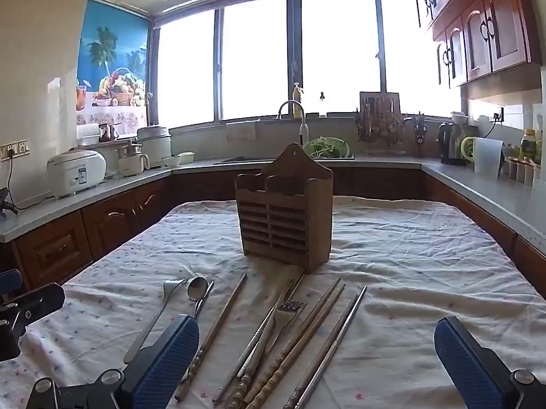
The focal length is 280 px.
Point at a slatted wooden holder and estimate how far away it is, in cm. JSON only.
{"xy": [286, 213], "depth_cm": 41.1}
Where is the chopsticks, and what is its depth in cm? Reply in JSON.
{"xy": [290, 356], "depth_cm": 25.4}
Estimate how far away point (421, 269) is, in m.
0.410
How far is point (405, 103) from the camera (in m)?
1.895
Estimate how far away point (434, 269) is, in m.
0.408
